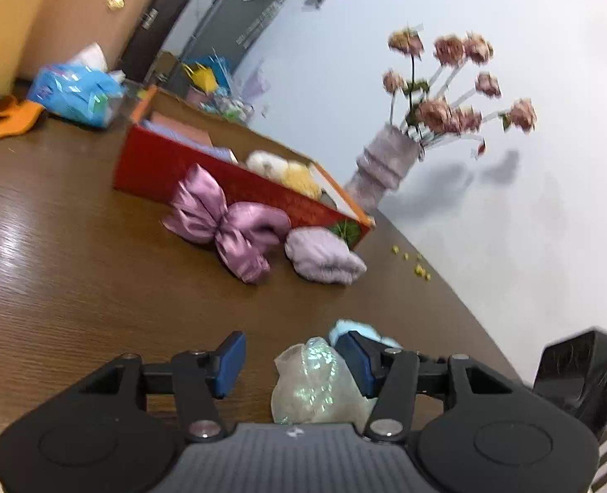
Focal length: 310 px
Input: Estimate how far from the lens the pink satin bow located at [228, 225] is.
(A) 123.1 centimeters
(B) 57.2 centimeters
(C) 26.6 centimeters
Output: C
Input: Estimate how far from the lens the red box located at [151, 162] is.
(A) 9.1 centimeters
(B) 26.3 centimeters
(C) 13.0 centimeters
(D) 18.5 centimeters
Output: B
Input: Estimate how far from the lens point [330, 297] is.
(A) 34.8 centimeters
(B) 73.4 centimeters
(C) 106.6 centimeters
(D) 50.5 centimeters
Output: A
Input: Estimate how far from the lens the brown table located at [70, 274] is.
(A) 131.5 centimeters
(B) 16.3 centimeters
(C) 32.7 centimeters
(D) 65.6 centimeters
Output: B
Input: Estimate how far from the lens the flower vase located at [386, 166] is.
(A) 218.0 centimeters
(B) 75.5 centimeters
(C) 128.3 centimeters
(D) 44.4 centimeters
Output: B
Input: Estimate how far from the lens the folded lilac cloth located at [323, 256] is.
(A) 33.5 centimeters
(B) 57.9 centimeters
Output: A
